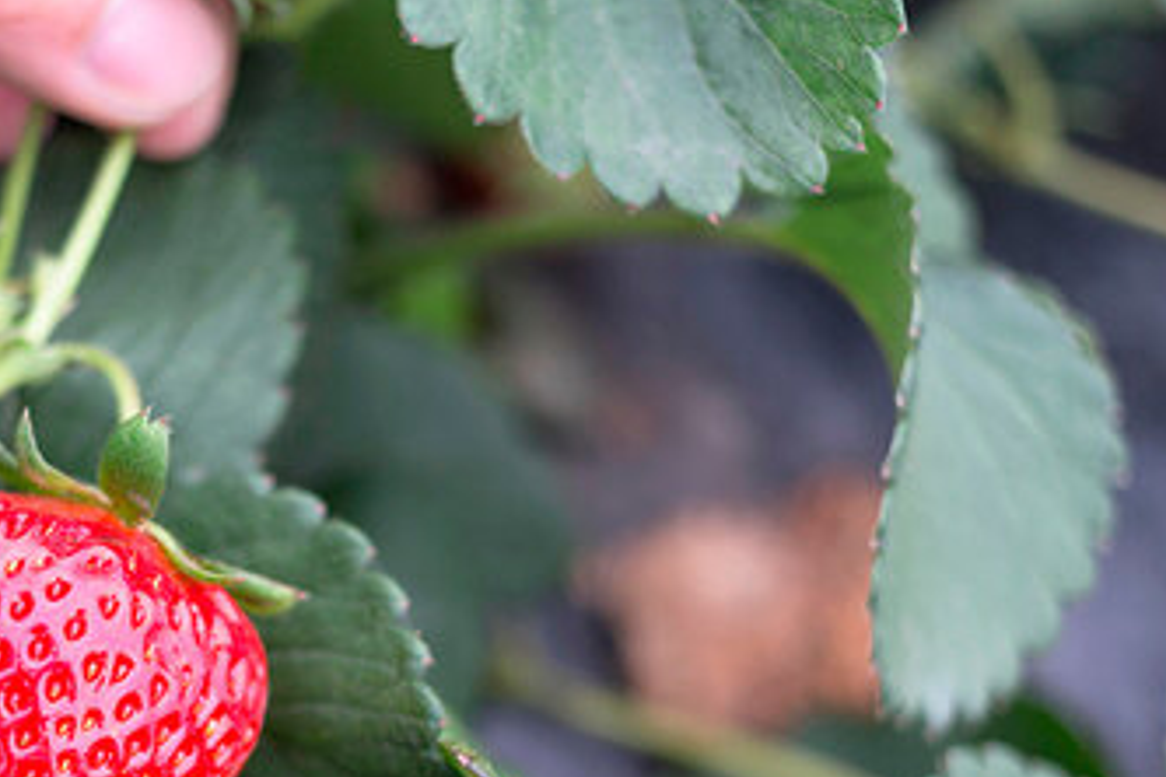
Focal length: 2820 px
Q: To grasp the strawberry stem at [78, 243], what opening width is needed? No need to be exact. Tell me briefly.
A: 3 mm
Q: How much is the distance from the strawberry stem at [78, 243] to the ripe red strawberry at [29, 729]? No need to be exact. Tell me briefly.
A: Roughly 51 mm in a straight line.
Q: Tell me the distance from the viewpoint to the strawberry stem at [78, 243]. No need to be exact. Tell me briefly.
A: Estimated at 238 mm.
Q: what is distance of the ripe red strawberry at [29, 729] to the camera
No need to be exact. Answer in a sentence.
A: I'd estimate 208 mm.
